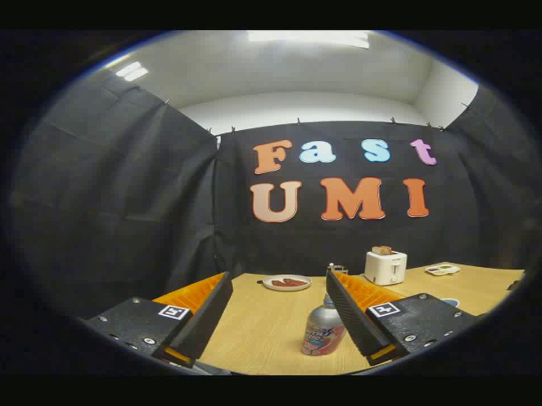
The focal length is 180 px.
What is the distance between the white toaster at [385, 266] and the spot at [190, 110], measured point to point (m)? ~2.156 m
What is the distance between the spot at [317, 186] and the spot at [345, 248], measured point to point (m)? ~0.370 m
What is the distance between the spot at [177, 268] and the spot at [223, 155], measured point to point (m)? ~0.796 m
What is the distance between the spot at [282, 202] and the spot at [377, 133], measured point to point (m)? ~0.727 m
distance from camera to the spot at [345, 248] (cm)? ~79.1 cm
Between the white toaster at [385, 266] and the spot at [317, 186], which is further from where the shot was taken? The spot at [317, 186]
